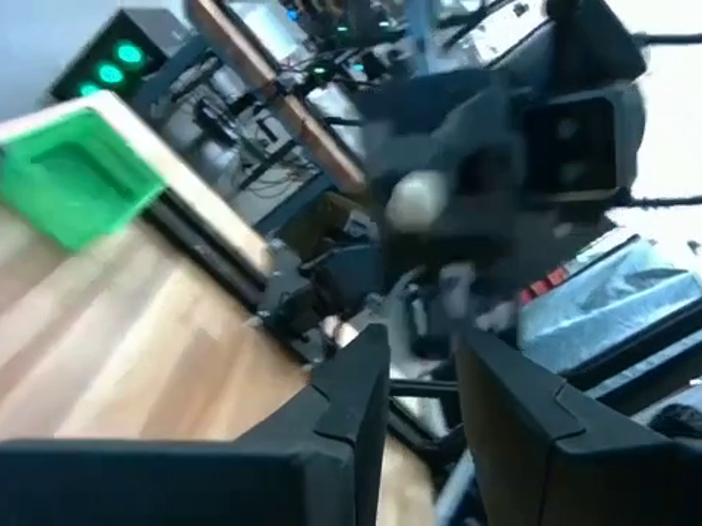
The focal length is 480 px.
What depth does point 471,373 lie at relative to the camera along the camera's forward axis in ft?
0.30

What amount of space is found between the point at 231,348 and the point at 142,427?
0.17m

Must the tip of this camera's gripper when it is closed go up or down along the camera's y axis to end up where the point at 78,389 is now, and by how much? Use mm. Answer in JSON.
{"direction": "down", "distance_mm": 86}

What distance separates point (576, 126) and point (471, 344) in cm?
15.4

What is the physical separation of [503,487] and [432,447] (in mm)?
785

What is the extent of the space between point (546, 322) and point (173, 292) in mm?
2732

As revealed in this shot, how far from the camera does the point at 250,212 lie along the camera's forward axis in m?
2.77

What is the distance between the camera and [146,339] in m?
0.50

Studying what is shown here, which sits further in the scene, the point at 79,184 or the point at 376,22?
the point at 79,184

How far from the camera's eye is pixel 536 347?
277.7 centimetres

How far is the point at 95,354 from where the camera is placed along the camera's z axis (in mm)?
441

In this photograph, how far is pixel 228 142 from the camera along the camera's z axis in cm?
263.0

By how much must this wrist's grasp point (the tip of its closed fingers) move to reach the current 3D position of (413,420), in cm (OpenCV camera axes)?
(9.2, 25.6, 71.4)

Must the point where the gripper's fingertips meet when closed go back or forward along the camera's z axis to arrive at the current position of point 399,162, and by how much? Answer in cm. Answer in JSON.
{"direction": "forward", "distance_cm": 4.7}

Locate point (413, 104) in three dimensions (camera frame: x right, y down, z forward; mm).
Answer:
(25, -63, 188)

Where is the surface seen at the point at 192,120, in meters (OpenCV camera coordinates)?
(-0.824, -0.744, 2.536)

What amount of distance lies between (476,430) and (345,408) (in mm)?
38

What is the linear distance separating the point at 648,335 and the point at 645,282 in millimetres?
2327

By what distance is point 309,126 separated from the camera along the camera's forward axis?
1586 millimetres

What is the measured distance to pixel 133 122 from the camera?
718 mm

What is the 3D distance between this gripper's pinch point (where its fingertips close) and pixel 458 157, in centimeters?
9.5

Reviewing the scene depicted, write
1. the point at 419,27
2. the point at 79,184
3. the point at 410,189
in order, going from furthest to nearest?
the point at 79,184
the point at 419,27
the point at 410,189

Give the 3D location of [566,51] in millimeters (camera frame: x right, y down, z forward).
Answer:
(114, -111, 241)

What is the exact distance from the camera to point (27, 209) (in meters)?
0.46

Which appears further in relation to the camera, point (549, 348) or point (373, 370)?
point (549, 348)

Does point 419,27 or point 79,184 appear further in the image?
point 79,184

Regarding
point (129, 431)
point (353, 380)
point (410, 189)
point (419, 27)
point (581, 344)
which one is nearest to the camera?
point (353, 380)
